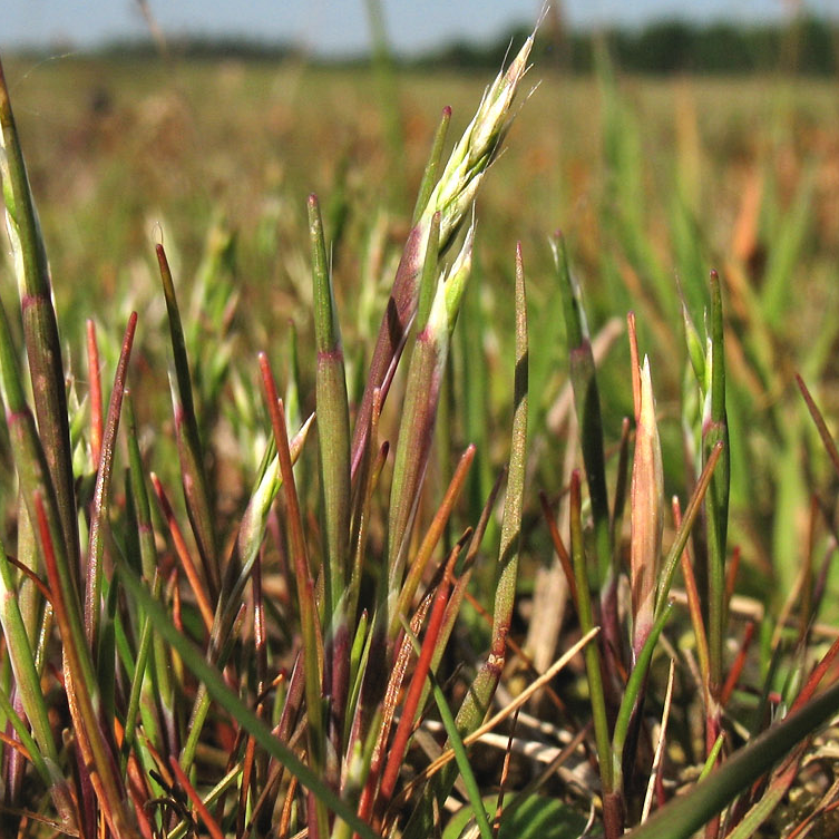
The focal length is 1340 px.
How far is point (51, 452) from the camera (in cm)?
8.7
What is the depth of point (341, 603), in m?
0.09
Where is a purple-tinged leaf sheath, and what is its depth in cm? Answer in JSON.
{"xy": [644, 511], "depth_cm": 9.8}
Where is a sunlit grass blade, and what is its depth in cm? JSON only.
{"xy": [33, 313], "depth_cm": 8.4}
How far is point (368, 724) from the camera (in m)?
0.09
